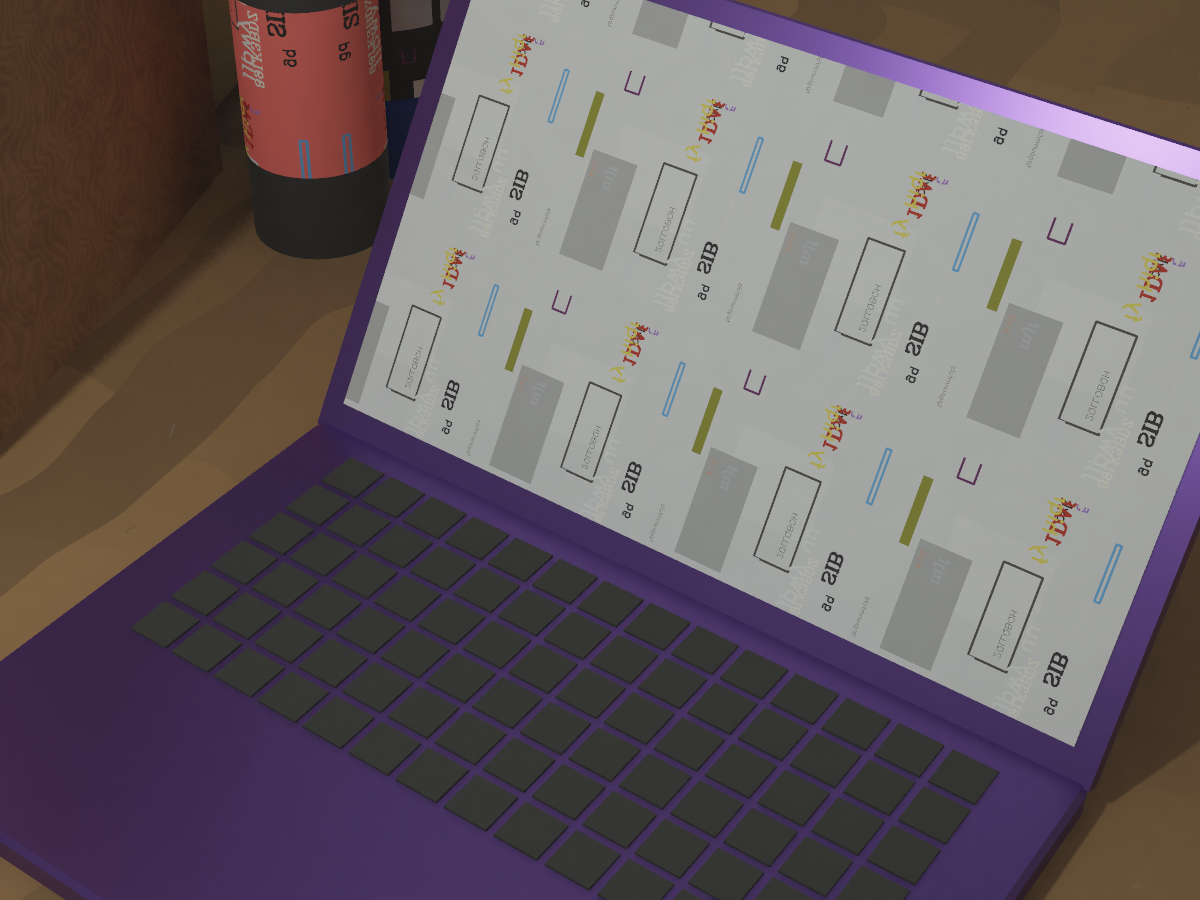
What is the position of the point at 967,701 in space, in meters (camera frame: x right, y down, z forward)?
(0.116, 0.079, 0.645)

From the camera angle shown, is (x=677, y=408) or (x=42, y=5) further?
(x=42, y=5)

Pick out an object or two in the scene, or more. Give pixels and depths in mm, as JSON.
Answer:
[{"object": "laptop", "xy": [666, 501], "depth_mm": 696}]

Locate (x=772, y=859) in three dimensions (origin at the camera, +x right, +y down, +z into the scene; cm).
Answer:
(5.1, 12.1, 60.2)

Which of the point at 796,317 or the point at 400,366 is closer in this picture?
the point at 796,317

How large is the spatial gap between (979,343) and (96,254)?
37.4 cm

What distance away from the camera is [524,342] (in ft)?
2.371

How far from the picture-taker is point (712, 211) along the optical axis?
68.7 cm

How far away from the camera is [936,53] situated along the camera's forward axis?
1.023 meters

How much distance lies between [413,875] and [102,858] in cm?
9.2

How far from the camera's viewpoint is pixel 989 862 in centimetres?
60.3

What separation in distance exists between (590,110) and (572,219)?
3.8 centimetres

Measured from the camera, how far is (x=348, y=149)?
84.6cm

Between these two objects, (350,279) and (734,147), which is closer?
(734,147)

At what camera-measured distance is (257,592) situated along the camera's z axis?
692 millimetres

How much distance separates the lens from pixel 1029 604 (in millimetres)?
635

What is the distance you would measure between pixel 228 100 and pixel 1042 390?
493 mm

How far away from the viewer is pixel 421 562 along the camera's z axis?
0.703 meters
